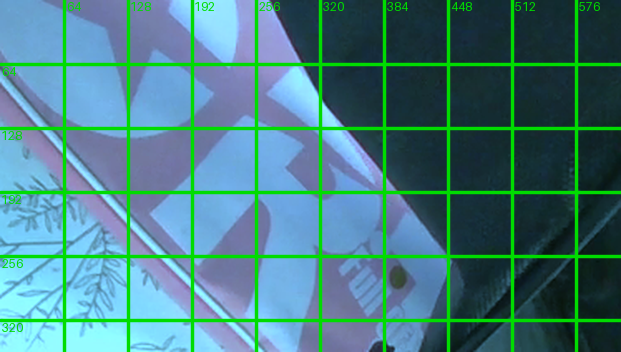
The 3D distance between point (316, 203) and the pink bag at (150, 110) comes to 8.2 centimeters.
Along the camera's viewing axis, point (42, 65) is 26.4 centimeters out.
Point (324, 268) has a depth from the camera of 32.1 centimeters.
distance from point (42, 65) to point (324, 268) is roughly 13.5 centimeters
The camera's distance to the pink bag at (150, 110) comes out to 28.6 centimeters.
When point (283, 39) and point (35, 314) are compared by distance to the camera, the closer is point (35, 314).
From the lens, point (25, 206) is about 26.9 centimeters away.
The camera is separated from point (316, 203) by 32.6 centimeters.
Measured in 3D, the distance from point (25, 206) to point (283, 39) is 13.3 centimeters.
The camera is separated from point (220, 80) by 31.2 centimeters.
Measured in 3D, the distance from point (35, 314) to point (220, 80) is 11.7 centimeters.
